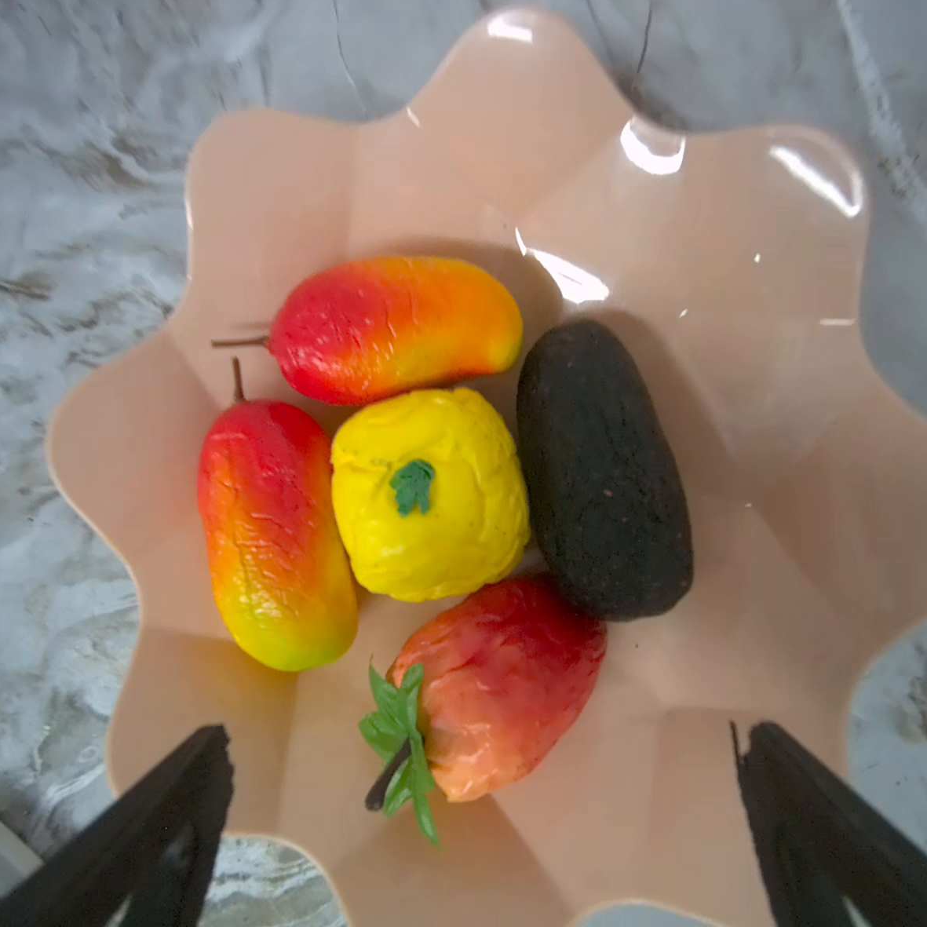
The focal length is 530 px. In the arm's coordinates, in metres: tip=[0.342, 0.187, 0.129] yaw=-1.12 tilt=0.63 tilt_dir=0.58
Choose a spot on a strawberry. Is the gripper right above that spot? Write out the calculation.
Strawberry: at (500, 685)
Where the gripper would land: (510, 683)
Error right in the picture ≈ -0.003 m
Error up in the picture ≈ -0.001 m
Picture right, in the arm's axes = (cos(yaw), sin(yaw)) = (cos(-1.12), sin(-1.12)) = (0.436, -0.900)
Picture up, in the arm's axes = (-sin(yaw), cos(yaw)) = (0.900, 0.436)
Move = error right · picture right + error up · picture up = -0.003 · (0.436, -0.900) + (-0.001) · (0.900, 0.436) = (-0.002, 0.002) m
New position = tip + move = (0.342, 0.187) + (-0.002, 0.002) = (0.340, 0.189) m
Distance to move = √((-0.002)² + 0.002²) = 0.003 m
Lined up (within 0.02 m)? 0.003 < 0.02, so yes
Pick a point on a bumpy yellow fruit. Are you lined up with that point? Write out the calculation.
Bumpy yellow fruit: at (426, 495)
Where the gripper would land: (510, 683)
Error right in the picture ≈ -0.023 m
Error up in the picture ≈ 0.047 m
Picture right, in the arm's axes = (cos(yaw), sin(yaw)) = (cos(-1.12), sin(-1.12)) = (0.436, -0.900)
Picture up, in the arm's axes = (-sin(yaw), cos(yaw)) = (0.900, 0.436)
Move = error right · picture right + error up · picture up = -0.023 · (0.436, -0.900) + 0.047 · (0.900, 0.436) = (0.032, 0.041) m
New position = tip + move = (0.342, 0.187) + (0.032, 0.041) = (0.374, 0.228) m
Distance to move = √(0.032² + 0.041²) = 0.052 m
Lined up (within 0.02 m)? 0.052 ≥ 0.02, so no
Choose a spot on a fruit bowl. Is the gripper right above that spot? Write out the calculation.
Fruit bowl: at (807, 556)
Where the gripper would land: (510, 683)
Error right in the picture ≈ 0.090 m
Error up in the picture ≈ 0.032 m
Picture right, in the arm's axes = (cos(yaw), sin(yaw)) = (cos(-1.12), sin(-1.12)) = (0.436, -0.900)
Picture up, in the arm's axes = (-sin(yaw), cos(yaw)) = (0.900, 0.436)
Move = error right · picture right + error up · picture up = 0.090 · (0.436, -0.900) + 0.032 · (0.900, 0.436) = (0.068, -0.067) m
New position = tip + move = (0.342, 0.187) + (0.068, -0.067) = (0.410, 0.120) m
Distance to move = √(0.068² + (-0.067)²) = 0.095 m
Lined up (within 0.02 m)? 0.095 ≥ 0.02, so no
